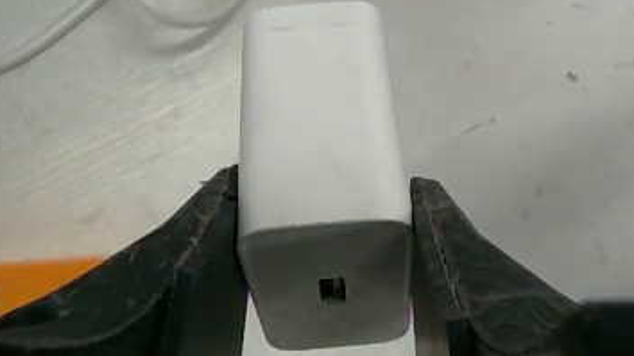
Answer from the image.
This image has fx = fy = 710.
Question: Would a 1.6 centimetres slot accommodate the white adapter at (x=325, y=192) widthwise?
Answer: no

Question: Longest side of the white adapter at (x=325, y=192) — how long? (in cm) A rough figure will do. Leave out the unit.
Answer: 7

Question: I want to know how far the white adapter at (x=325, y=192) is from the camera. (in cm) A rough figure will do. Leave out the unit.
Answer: 12

